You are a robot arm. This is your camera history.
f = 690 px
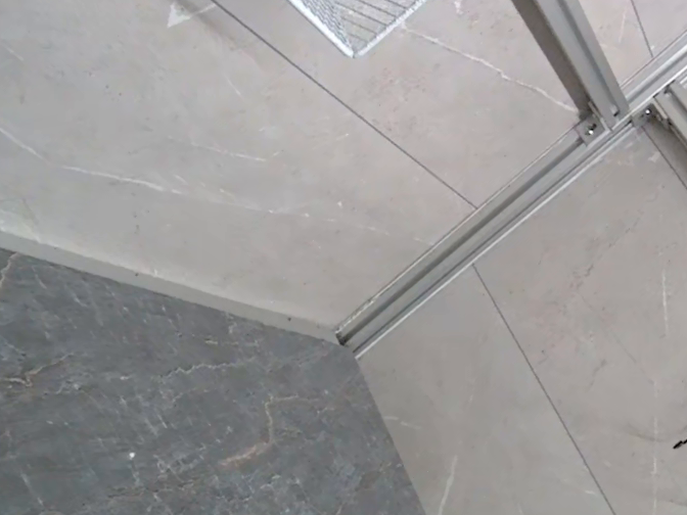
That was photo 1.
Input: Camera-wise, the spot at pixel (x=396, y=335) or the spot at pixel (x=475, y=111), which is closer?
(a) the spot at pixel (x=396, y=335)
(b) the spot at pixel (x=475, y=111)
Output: (b)
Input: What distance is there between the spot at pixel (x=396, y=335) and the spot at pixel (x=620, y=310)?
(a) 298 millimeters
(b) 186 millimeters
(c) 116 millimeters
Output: (a)
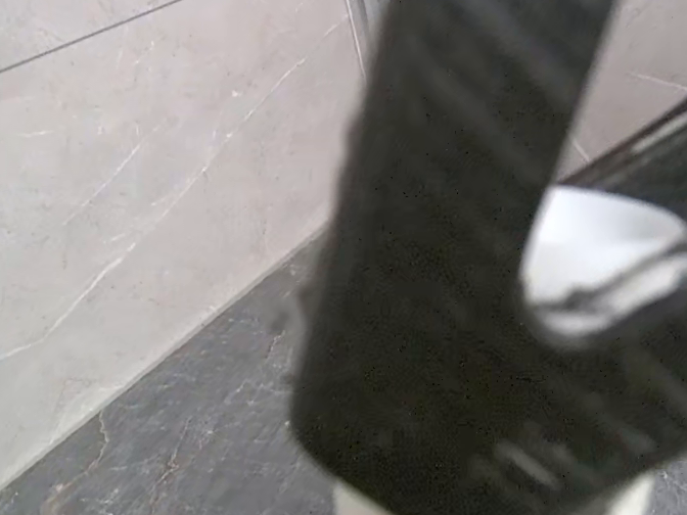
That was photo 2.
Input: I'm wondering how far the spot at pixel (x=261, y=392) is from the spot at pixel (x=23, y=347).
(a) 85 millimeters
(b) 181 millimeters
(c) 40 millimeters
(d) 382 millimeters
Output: (b)
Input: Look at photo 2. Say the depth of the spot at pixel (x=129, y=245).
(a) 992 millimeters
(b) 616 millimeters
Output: (b)
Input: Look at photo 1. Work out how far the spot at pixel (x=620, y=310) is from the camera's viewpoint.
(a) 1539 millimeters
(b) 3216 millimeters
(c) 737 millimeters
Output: (c)
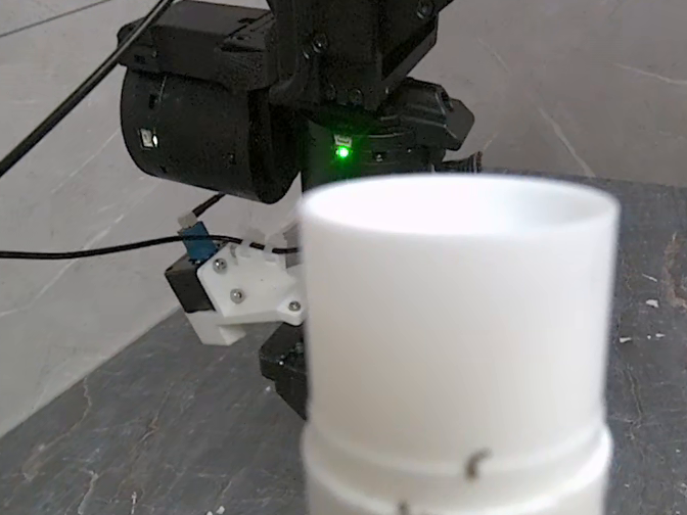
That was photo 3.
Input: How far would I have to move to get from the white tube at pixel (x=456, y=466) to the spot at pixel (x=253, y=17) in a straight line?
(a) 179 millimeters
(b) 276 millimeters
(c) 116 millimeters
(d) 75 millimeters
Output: (b)
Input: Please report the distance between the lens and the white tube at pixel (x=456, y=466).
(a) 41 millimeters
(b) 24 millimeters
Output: (a)
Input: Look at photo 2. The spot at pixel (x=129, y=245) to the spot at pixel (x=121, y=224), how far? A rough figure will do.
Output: 17 millimeters
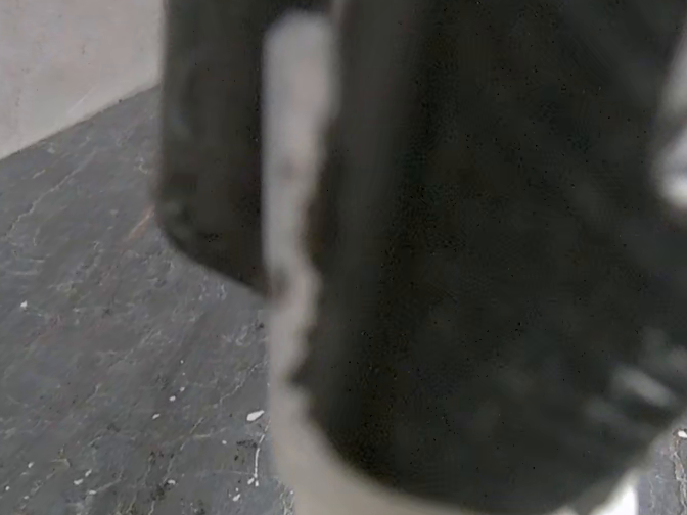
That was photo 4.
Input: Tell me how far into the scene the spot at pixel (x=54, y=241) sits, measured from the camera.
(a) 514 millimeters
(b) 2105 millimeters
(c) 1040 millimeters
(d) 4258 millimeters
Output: (a)
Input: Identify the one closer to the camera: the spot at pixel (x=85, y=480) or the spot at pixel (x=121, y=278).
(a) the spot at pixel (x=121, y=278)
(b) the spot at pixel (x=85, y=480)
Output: (b)
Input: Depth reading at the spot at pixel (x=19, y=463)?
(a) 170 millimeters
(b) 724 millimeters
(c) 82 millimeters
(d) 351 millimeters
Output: (d)
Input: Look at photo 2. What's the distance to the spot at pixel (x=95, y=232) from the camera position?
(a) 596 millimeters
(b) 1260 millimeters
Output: (a)
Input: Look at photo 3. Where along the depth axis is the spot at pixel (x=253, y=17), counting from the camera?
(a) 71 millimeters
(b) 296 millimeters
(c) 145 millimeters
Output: (b)
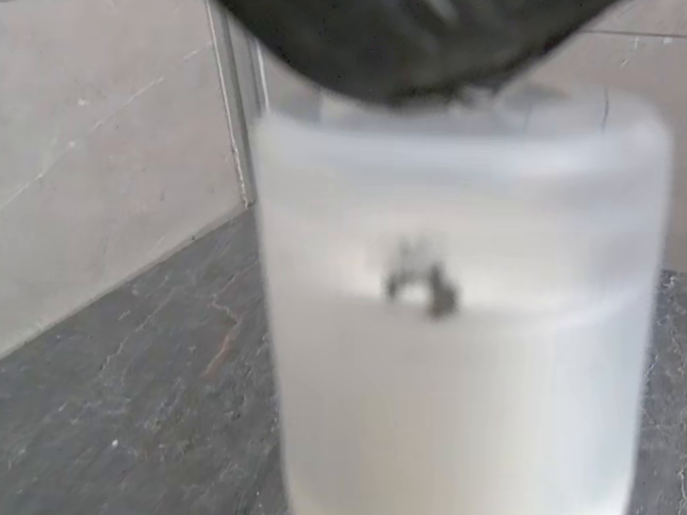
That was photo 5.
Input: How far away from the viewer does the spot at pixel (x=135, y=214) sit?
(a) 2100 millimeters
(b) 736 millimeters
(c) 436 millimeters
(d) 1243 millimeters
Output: (b)
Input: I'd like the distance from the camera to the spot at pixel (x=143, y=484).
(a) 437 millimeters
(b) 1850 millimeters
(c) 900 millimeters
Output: (a)
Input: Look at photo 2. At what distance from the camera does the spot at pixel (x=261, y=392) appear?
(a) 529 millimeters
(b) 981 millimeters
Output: (a)
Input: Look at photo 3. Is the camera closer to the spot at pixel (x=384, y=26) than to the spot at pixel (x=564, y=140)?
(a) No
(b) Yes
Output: (b)
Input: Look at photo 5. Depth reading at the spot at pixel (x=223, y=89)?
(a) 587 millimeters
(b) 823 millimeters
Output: (b)
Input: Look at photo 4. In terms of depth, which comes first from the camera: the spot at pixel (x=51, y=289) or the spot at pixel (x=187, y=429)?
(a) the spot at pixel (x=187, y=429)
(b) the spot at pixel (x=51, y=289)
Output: (a)
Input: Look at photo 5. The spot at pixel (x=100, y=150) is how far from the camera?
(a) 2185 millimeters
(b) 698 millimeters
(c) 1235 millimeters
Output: (b)
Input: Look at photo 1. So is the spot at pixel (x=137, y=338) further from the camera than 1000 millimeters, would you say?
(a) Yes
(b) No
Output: (b)
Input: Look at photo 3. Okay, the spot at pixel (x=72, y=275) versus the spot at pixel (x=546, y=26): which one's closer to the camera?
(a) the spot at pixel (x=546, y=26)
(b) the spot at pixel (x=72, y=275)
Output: (b)
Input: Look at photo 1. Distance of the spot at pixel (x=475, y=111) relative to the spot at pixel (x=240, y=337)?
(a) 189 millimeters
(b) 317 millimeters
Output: (b)
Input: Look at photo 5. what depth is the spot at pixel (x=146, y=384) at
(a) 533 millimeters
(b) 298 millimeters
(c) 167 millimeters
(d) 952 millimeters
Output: (a)
